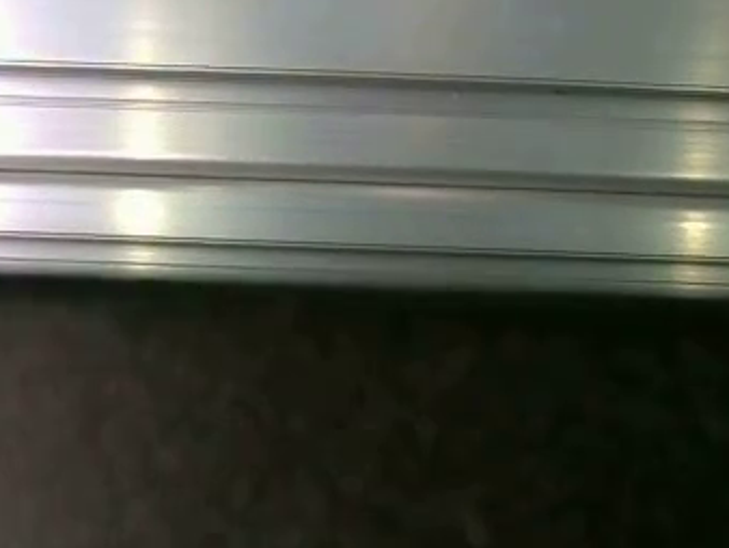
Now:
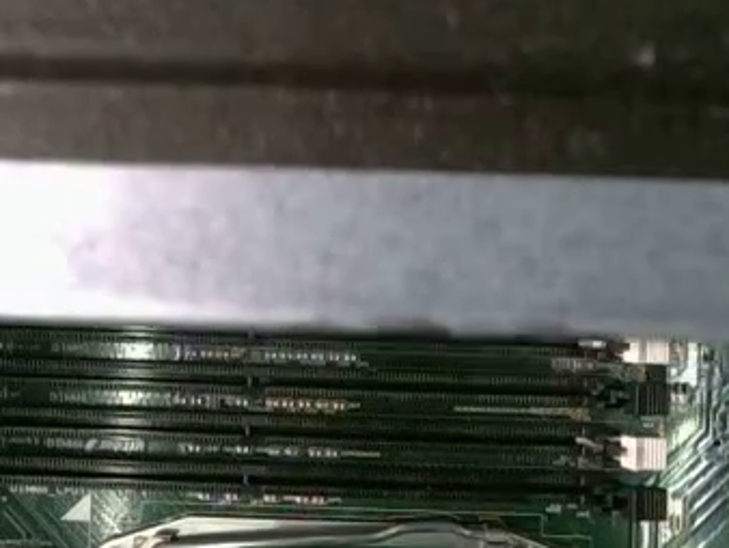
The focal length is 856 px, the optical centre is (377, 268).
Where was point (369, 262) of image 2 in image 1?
out of view
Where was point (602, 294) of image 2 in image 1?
out of view
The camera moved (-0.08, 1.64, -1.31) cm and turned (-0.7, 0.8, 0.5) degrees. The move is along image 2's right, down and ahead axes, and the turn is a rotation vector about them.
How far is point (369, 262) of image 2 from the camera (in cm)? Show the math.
Same point in image 1: out of view, so can't triangulate
Estimated depth ≈ 3.6 cm
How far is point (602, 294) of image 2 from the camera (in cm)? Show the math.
Same point in image 1: out of view, so can't triangulate
Estimated depth ≈ 3.6 cm
